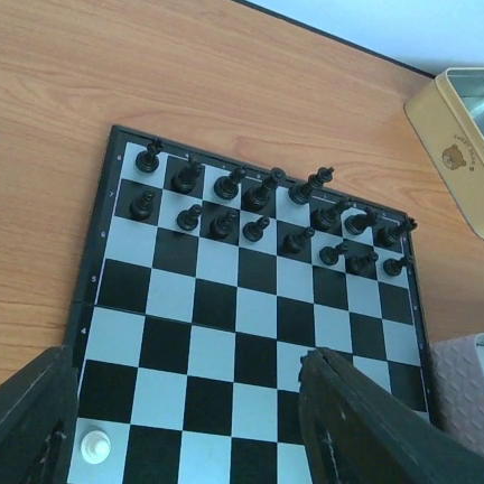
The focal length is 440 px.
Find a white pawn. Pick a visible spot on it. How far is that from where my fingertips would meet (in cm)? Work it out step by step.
Where the fingertips would meet: at (189, 377), depth ≈ 9.5 cm
White pawn: at (95, 441), depth ≈ 23.7 cm
Forward = object depth - fingertip depth = 23.7 - 9.5 = 14.2 cm
Right of the fingertips ≈ -4.9 cm
Down from the fingertips ≈ 8.8 cm
Straight-line distance = sqrt(forward^2 + right^2 + down^2) = sqrt(14.2^2 + (-4.9)^2 + 8.8^2) = 17.4 cm
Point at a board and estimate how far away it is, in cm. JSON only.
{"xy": [193, 326], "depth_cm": 28.7}
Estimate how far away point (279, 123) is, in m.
0.42
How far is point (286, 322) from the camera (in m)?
0.31
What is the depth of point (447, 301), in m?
0.40
